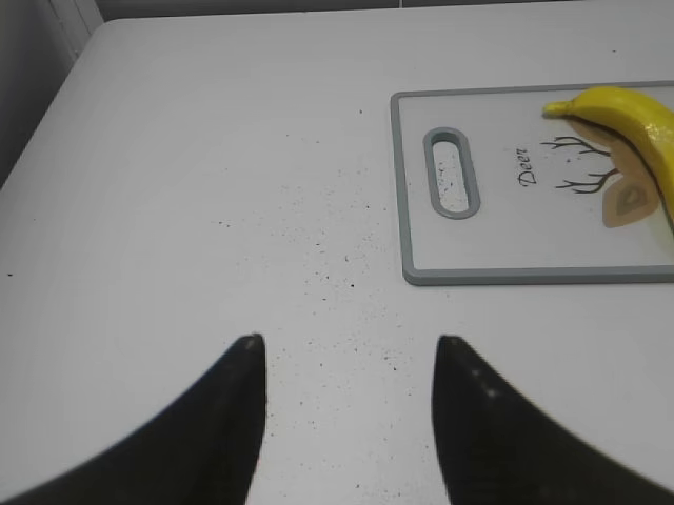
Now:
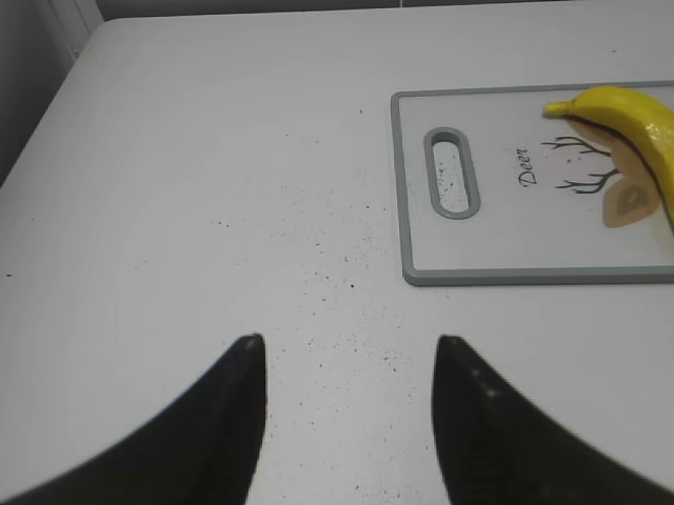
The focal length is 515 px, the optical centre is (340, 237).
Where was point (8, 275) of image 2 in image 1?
[9, 274]
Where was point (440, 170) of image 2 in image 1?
[440, 170]
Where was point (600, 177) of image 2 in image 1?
[600, 177]
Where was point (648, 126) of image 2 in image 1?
[647, 126]
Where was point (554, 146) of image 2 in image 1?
[554, 146]
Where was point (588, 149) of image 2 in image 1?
[587, 149]
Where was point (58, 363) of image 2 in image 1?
[59, 363]
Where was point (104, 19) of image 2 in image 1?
[105, 19]
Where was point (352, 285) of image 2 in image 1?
[352, 285]
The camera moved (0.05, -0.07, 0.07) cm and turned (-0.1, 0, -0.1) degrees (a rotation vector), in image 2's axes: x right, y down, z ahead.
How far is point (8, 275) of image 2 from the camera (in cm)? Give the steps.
Same point in image 1: (9, 274)
Lens distortion: small
Without the rotation = (9, 274) rotated by (0.1, 0, 0.1) degrees = (9, 273)
Disparity in y = 273 - 275 = -2 px, too small to triangulate
Estimated depth ≈ 41.6 cm
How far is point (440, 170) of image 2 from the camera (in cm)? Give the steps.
Same point in image 1: (440, 170)
Lens distortion: small
Without the rotation = (440, 170) rotated by (0.1, 0, 0.1) degrees = (440, 169)
Disparity in y = 169 - 170 = -1 px, too small to triangulate
Estimated depth ≈ 46.4 cm
